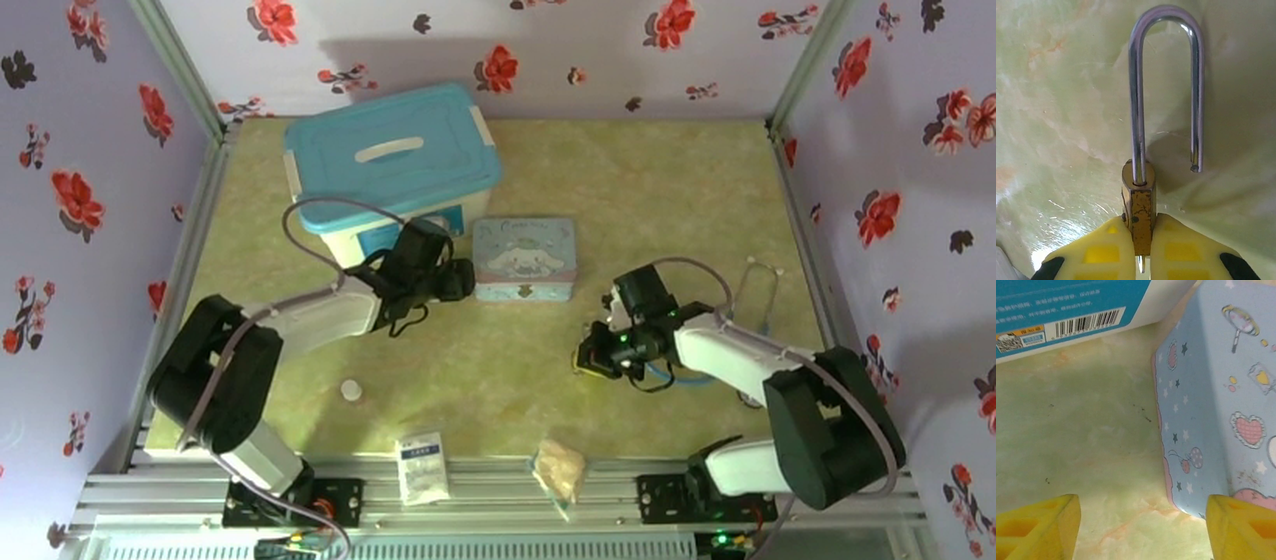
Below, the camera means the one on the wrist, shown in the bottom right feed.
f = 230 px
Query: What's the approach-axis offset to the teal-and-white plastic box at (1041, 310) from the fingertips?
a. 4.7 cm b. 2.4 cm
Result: a
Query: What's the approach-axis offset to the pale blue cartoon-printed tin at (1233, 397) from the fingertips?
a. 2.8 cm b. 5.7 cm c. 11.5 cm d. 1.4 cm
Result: a
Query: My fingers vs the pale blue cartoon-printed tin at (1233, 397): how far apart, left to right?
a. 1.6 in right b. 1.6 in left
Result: a
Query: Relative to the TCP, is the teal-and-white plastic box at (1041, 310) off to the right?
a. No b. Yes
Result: a
